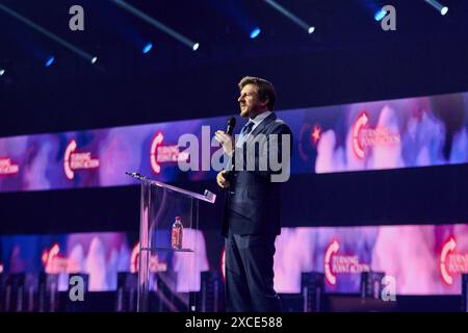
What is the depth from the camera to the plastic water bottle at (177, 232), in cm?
832.8
